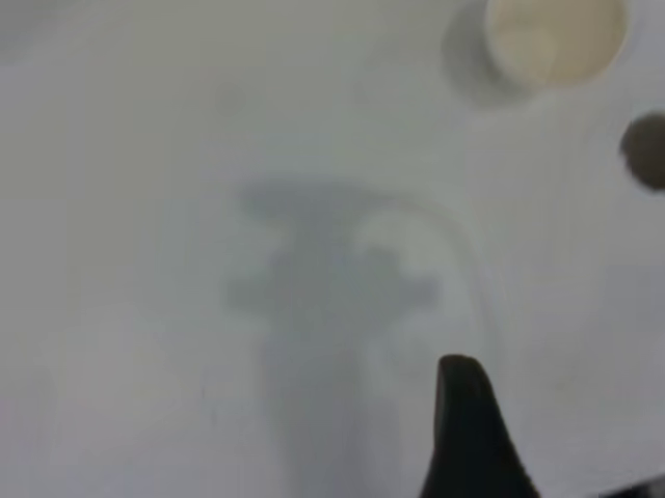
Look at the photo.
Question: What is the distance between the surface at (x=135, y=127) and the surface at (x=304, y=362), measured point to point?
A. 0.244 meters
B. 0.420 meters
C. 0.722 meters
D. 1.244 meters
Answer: A

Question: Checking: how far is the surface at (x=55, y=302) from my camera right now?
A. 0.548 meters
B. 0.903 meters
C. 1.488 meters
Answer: A

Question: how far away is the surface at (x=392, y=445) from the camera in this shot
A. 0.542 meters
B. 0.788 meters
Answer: A

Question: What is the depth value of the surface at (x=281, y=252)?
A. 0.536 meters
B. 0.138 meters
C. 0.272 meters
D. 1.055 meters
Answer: A

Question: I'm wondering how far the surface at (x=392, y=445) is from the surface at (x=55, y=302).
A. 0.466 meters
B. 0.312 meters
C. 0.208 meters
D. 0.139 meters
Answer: B

